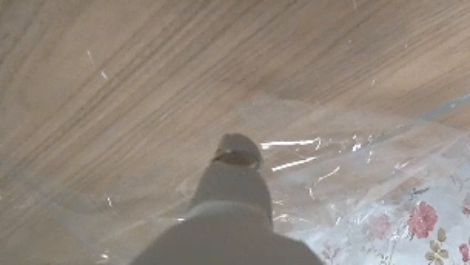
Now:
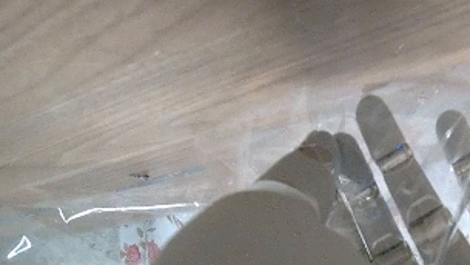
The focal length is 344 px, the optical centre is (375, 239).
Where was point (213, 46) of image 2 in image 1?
[273, 94]
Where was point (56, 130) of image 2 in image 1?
[182, 162]
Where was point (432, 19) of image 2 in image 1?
[385, 62]
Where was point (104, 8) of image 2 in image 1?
[228, 80]
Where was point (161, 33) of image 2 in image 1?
[250, 89]
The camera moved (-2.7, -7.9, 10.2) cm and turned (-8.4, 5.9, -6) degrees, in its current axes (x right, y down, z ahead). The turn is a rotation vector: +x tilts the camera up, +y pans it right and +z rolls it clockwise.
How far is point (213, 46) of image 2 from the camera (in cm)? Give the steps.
Match in image 1: (273, 94)
Lens distortion: small, but non-square pixels can throw off triangulation
Estimated depth ≈ 13.8 cm
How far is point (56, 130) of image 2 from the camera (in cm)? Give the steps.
Match in image 1: (182, 162)
Lens distortion: small, but non-square pixels can throw off triangulation
Estimated depth ≈ 19.7 cm
